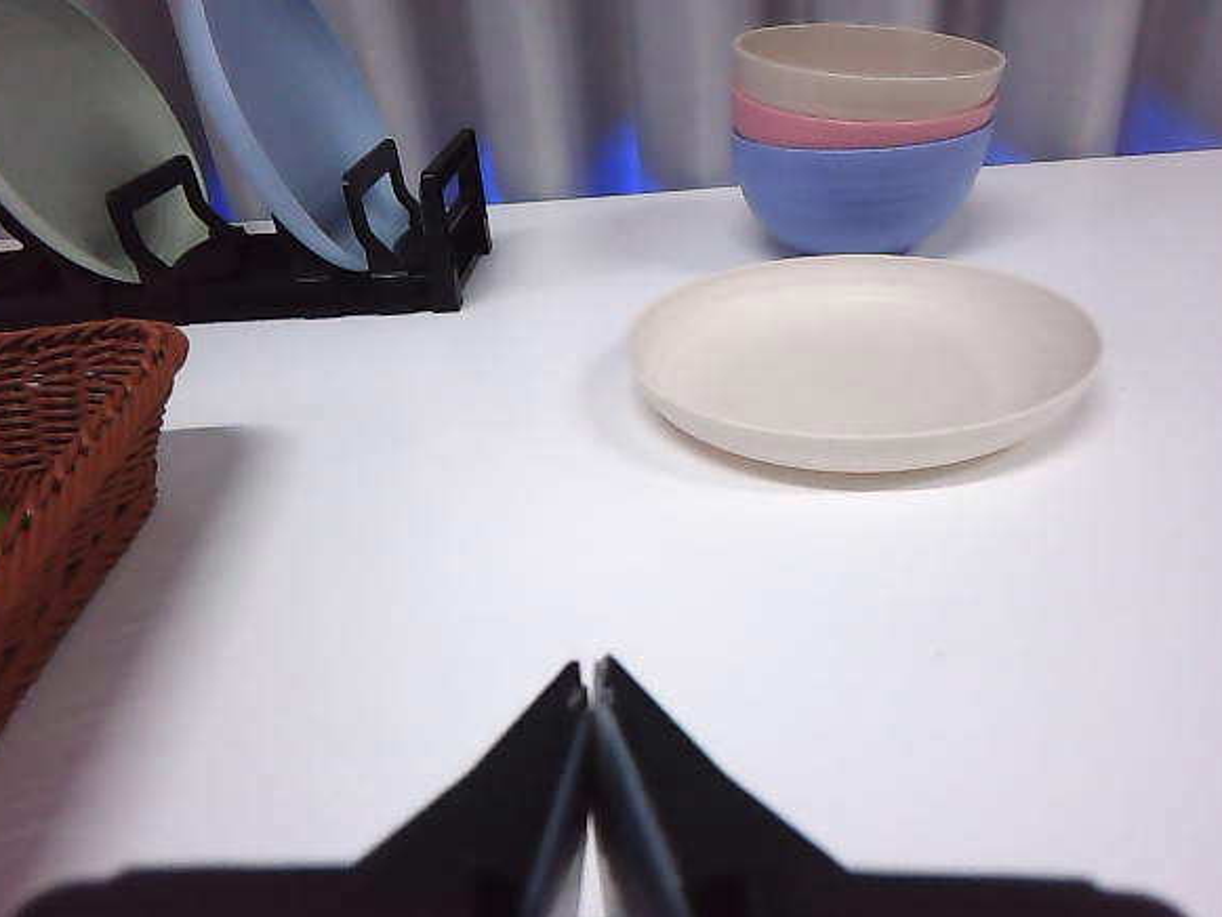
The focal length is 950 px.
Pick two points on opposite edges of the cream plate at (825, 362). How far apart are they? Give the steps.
Actual size ≈ 18.7 cm
Edges: (634, 364), (1096, 364)
Apparent size = 1096 - 634 = 462 px
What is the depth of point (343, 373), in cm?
49.6
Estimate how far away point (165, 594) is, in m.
0.34
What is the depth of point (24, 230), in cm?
52.6
